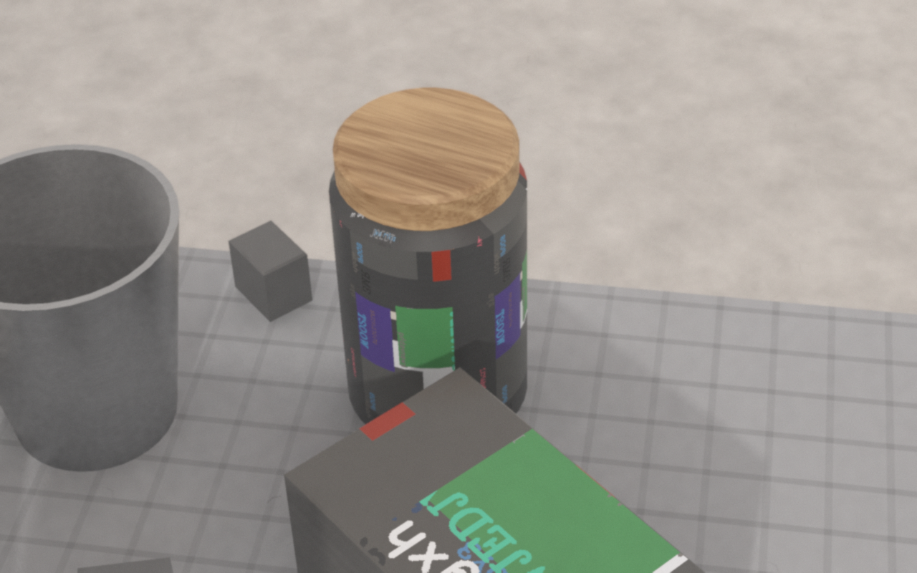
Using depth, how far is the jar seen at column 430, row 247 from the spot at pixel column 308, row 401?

0.119 m

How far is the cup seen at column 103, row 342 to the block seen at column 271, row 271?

0.106 m

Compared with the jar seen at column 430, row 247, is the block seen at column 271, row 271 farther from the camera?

yes

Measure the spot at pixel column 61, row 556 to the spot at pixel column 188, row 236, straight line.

1.110 m

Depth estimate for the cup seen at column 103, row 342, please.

0.600 m

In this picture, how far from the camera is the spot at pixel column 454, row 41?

1.946 m

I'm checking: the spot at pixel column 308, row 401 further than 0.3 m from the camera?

yes

